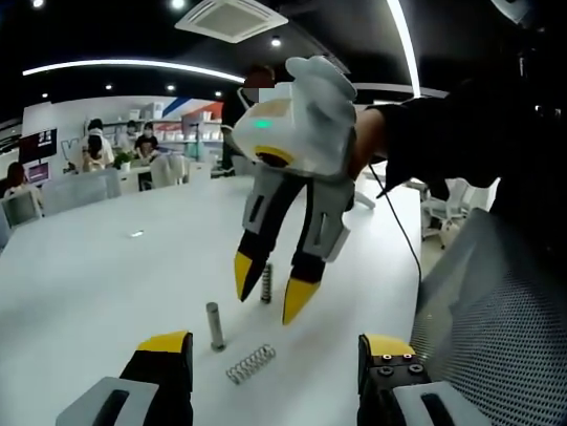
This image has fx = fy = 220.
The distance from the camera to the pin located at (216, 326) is 18.2 centimeters.
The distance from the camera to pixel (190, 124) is 419.0 centimeters.
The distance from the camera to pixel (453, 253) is 27.5 centimeters.
